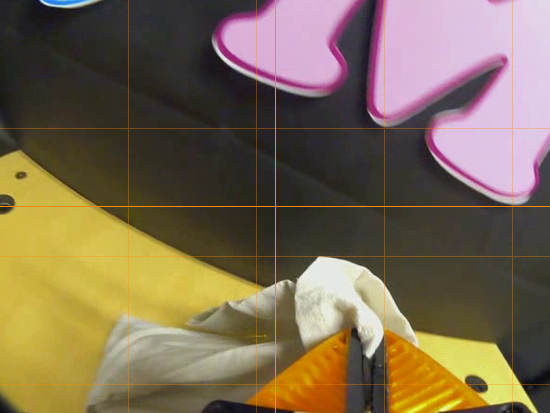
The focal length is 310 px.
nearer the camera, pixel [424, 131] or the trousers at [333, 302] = trousers at [333, 302]
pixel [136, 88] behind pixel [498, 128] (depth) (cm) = 6.4
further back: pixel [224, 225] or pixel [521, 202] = pixel [224, 225]
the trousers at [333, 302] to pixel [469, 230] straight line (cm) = 22.9
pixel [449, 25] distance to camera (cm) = 17.4
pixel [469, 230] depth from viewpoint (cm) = 27.8
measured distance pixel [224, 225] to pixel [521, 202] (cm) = 33.7
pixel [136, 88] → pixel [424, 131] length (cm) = 28.9
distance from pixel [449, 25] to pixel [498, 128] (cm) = 11.7
